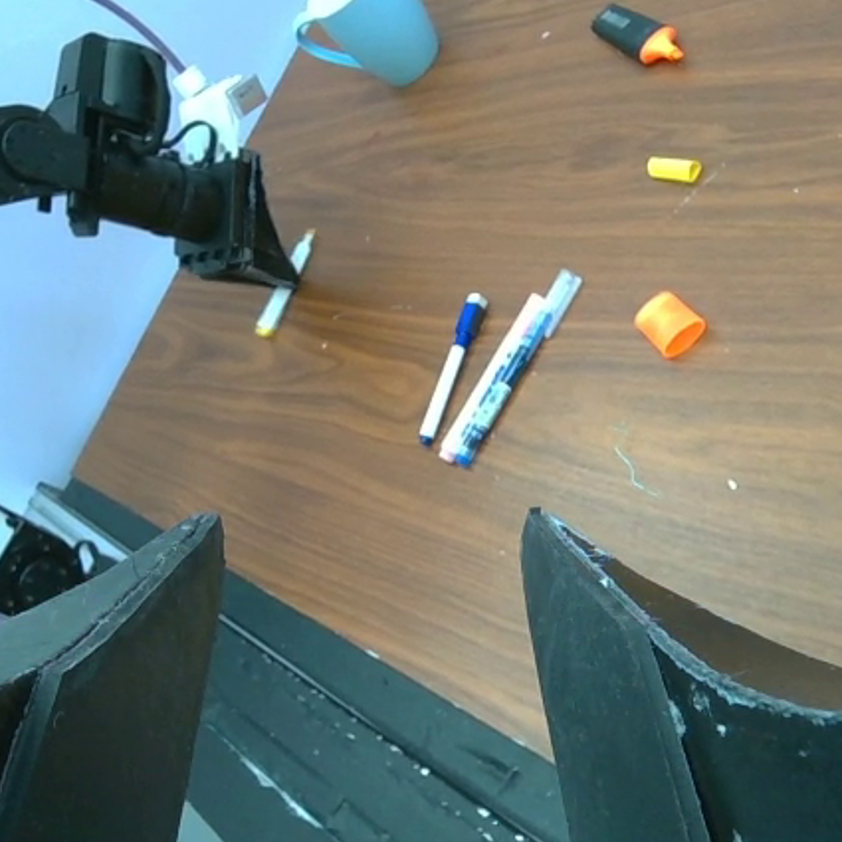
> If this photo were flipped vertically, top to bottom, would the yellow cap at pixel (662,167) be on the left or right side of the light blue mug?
Right.
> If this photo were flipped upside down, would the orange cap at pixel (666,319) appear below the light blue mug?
No.
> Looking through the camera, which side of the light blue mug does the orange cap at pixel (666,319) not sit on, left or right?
Left.
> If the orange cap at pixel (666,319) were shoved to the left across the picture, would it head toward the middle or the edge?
The middle.
